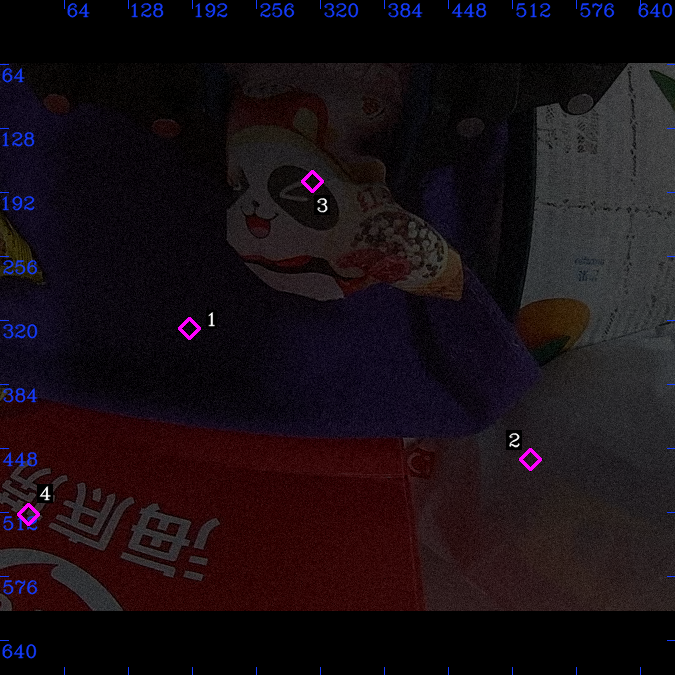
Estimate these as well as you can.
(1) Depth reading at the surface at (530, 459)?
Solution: It's roughly 12.8 cm from the lens.
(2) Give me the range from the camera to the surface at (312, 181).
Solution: The camera is 7.4 cm from the surface at (312, 181).
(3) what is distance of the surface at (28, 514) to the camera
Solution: About 9.5 cm from the camera.
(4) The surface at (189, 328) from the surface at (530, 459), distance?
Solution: That's roughly 15.2 cm.
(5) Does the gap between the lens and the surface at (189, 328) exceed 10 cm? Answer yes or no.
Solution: yes
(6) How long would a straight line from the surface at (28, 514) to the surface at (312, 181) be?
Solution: They're about 15.1 cm apart.
